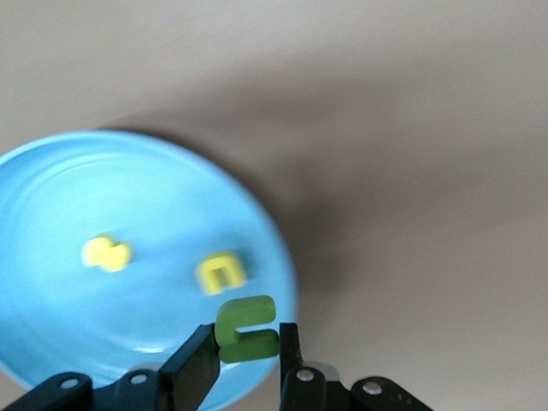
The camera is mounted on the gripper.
Report the depth value at point x=81, y=7.
Answer:
18.7 cm
What's the distance to point x=367, y=133 from the camera position?
Answer:
21.1 cm
does point x=54, y=181 sit further than 30 cm away from the lens
Answer:
no
Is point x=481, y=238 more in the foreground than point x=281, y=18?
Answer:
no
Say the depth of point x=389, y=163.
Answer:
21.7 cm
